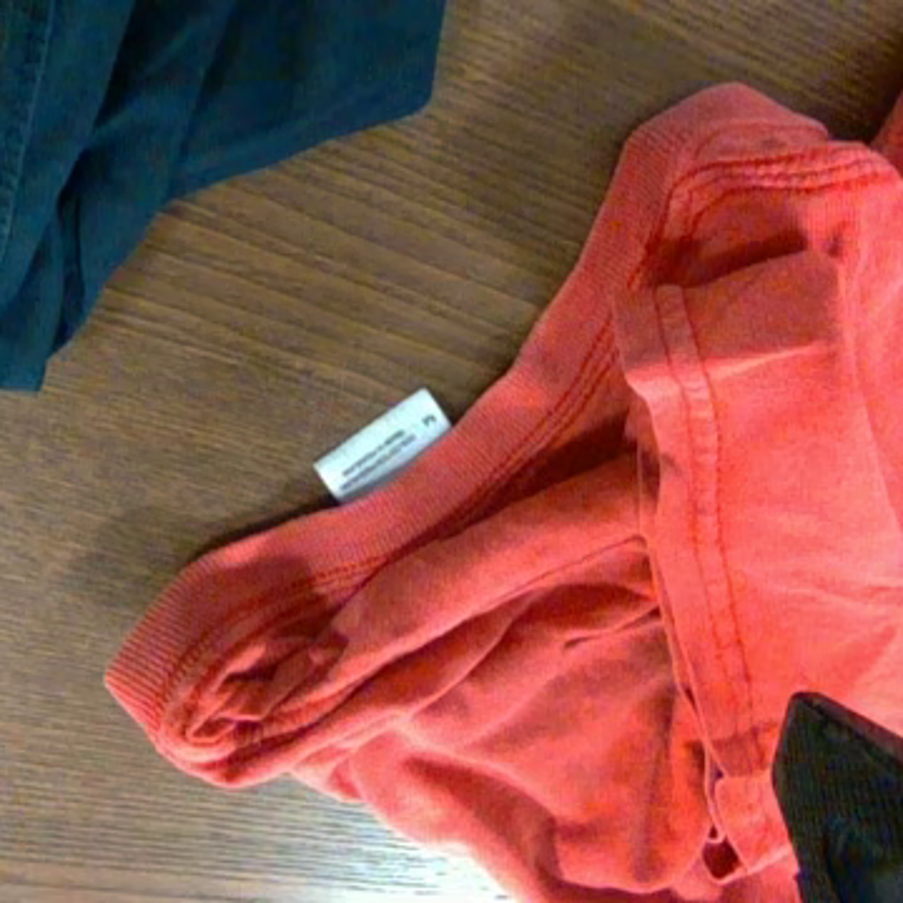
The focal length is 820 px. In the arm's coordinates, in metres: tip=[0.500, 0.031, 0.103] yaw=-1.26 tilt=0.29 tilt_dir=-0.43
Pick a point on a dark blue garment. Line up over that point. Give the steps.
Dark blue garment: at (76, 109)
Spot straight below the gripper: (300, 485)
Error right in the picture ≈ -0.041 m
Error up in the picture ≈ 0.078 m
Picture right, in the arm's axes = (cos(yaw), sin(yaw)) = (cos(-1.26), sin(-1.26)) = (0.306, -0.952)
Picture up, in the arm's axes = (-sin(yaw), cos(yaw)) = (0.952, 0.306)
Move = error right × picture right + error up × picture up = -0.041 × (0.306, -0.952) + 0.078 × (0.952, 0.306) = (0.062, 0.063) m
Target = tip + move = (0.500, 0.031) + (0.062, 0.063) = (0.562, 0.094) m
Length of the move = √(0.062² + 0.063²) = 0.088 m
Lined up already (within 0.02 m)? 0.088 ≥ 0.02, so no
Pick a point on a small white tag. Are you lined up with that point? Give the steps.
Small white tag: at (390, 442)
Spot straight below the gripper: (300, 485)
Error right in the picture ≈ 0.021 m
Error up in the picture ≈ 0.010 m
Picture right, in the arm's axes = (cos(yaw), sin(yaw)) = (cos(-1.26), sin(-1.26)) = (0.306, -0.952)
Picture up, in the arm's axes = (-sin(yaw), cos(yaw)) = (0.952, 0.306)
Move = error right × picture right + error up × picture up = 0.021 × (0.306, -0.952) + 0.010 × (0.952, 0.306) = (0.016, -0.017) m
Target = tip + move = (0.500, 0.031) + (0.016, -0.017) = (0.516, 0.014) m
Length of the move = √(0.016² + (-0.017)²) = 0.023 m
Lined up (within 0.02 m)? 0.023 ≥ 0.02, so no
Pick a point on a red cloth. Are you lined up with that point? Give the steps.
Red cloth: at (813, 472)
Spot straight below the gripper: (300, 485)
Error right in the picture ≈ 0.102 m
Error up in the picture ≈ 0.011 m
Picture right, in the arm's axes = (cos(yaw), sin(yaw)) = (cos(-1.26), sin(-1.26)) = (0.306, -0.952)
Picture up, in the arm's axes = (-sin(yaw), cos(yaw)) = (0.952, 0.306)
Move = error right × picture right + error up × picture up = 0.102 × (0.306, -0.952) + 0.011 × (0.952, 0.306) = (0.042, -0.094) m
Target = tip + move = (0.500, 0.031) + (0.042, -0.094) = (0.542, -0.063) m
Length of the move = √(0.042² + (-0.094)²) = 0.103 m
Lined up (within 0.02 m)? 0.103 ≥ 0.02, so no
